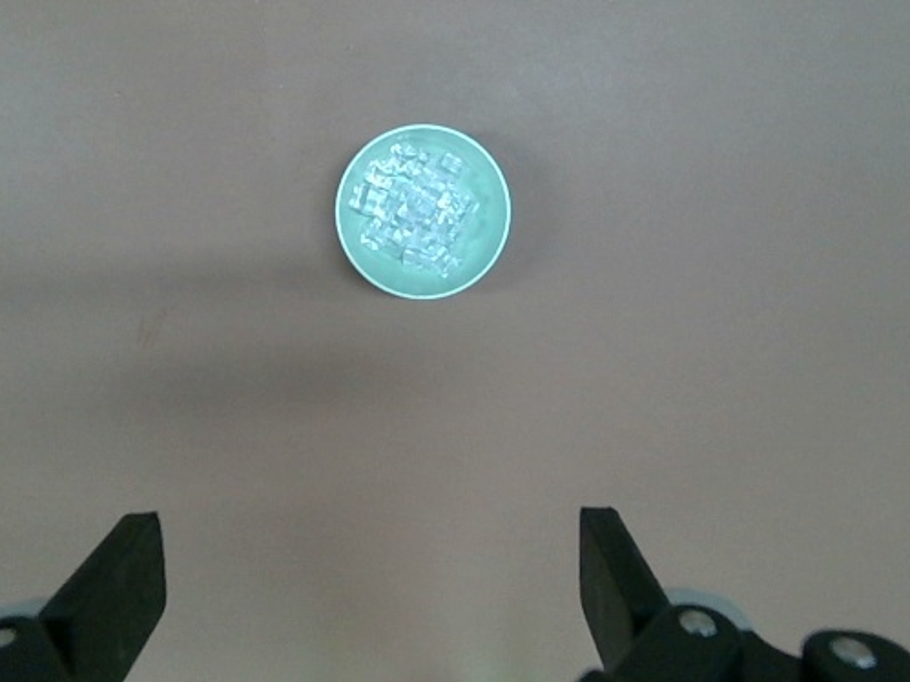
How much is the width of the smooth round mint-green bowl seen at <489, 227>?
That'd be about 13.6 cm.
